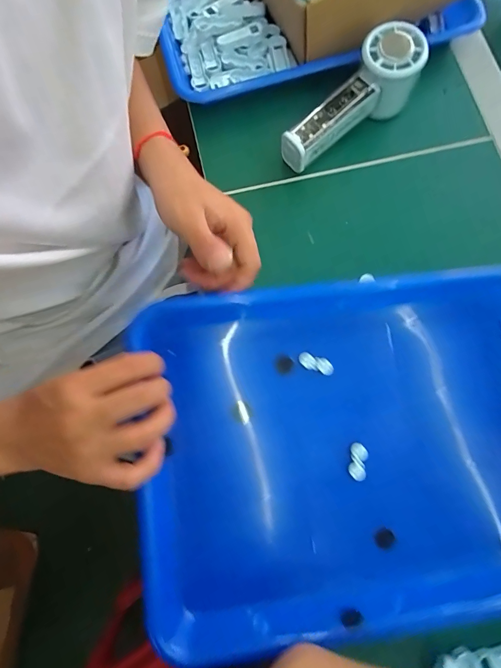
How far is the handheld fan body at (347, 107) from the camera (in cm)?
35.5
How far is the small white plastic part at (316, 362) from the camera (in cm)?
29.9
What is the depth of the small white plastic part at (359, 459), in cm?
28.5
